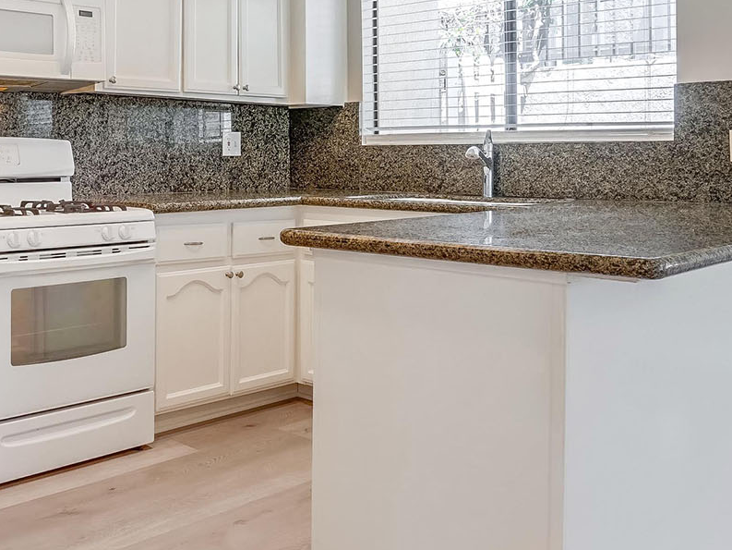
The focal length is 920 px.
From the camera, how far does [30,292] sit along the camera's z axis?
292cm

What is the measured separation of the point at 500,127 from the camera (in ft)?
13.6

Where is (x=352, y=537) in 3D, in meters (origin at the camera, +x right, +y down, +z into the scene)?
(-0.05, 0.59, 2.24)

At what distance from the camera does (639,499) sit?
7.12 ft

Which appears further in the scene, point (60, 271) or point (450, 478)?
point (60, 271)

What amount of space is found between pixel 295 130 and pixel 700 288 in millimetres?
2766

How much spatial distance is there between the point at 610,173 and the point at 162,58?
1824 mm

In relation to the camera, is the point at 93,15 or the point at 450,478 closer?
the point at 450,478

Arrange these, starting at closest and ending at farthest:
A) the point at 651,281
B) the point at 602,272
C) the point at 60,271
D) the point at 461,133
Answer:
the point at 602,272, the point at 651,281, the point at 60,271, the point at 461,133

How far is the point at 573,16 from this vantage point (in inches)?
154

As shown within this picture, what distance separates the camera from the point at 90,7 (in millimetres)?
3233

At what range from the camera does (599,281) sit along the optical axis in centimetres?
192

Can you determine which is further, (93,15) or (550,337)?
(93,15)

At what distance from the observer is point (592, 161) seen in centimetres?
391

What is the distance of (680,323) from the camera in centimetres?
226

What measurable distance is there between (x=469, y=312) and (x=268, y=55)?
254 cm

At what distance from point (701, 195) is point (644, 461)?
1.77 meters

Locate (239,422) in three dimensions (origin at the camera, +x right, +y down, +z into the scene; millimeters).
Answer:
(-525, 593, 3817)

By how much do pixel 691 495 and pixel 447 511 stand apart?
0.68 meters

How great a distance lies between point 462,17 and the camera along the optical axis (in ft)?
13.8

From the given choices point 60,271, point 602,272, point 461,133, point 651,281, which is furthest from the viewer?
point 461,133

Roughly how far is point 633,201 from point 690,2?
753mm

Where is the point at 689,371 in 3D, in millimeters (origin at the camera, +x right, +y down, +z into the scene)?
(695, 199, 2319)
